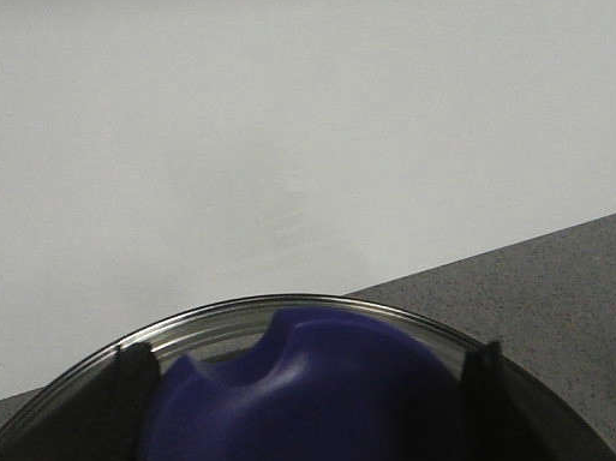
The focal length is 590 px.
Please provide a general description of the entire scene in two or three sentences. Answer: A large, rounded blue object, which appears to be a knob, is in the foreground between two dark, blurred shapes that are probably gripper fingers. Behind it is the curved, shiny rim of what appears to be a lid, resting on or above a speckled grey surface. A plain, pale wall fills the upper part of the view.
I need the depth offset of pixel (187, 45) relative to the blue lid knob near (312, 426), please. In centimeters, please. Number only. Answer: 22.5
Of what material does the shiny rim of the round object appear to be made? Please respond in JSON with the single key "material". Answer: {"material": "metal"}
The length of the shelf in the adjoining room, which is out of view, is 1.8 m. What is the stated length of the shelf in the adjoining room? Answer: The stated length of the shelf is 1.8 m.
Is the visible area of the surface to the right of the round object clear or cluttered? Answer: Clear
